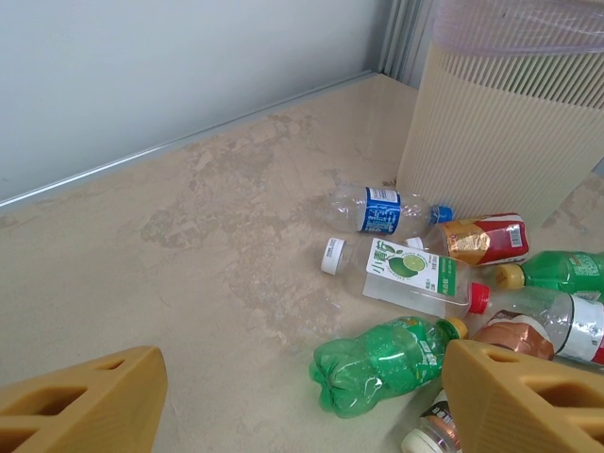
If someone crossed the green bottle @ (378, 365) over to the gripper's opposite side, would it move left or right as seen by the camera?
Left.
Suppose the left side of the image were blacked out. Would the ribbed beige bin @ (506, 134) be hidden?
No.
